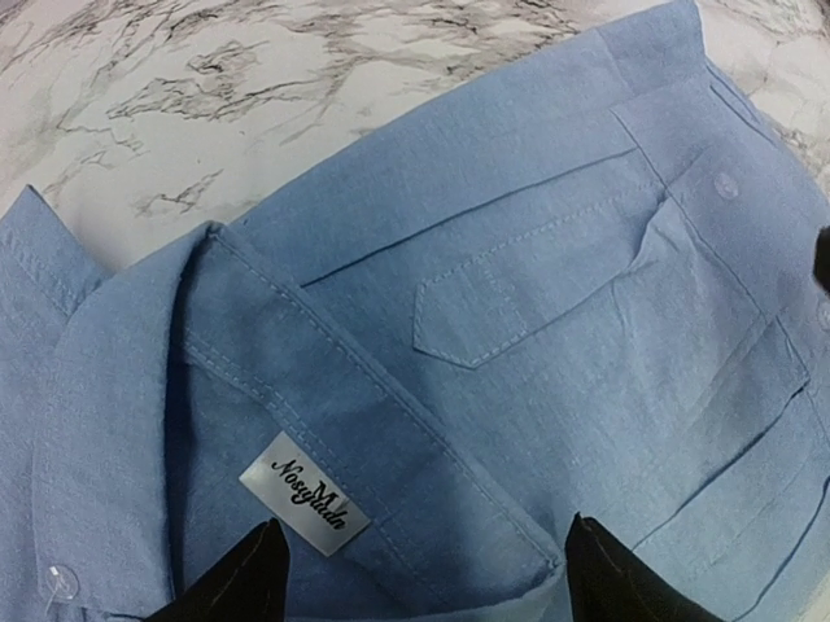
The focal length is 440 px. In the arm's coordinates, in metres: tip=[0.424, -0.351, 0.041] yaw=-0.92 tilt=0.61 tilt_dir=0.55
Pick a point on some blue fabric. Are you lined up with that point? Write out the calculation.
Blue fabric: at (534, 310)
Where the gripper would land, going straight down: (426, 540)
Gap right in the image ~ 0.035 m
Gap up in the image ~ 0.061 m
Image right, in the arm's axes = (cos(yaw), sin(yaw)) = (cos(-0.92), sin(-0.92)) = (0.606, -0.796)
Image up, in the arm's axes = (-sin(yaw), cos(yaw)) = (0.796, 0.606)
Move = gap right * image right + gap up * image up = 0.035 * (0.606, -0.796) + 0.061 * (0.796, 0.606) = (0.070, 0.009) m
Target = tip + move = (0.424, -0.351) + (0.070, 0.009) = (0.494, -0.342) m
Distance to move = sqrt(0.070**2 + 0.009**2) = 0.071 m
Lined up (within 0.02 m)? 0.071 >= 0.02, so no
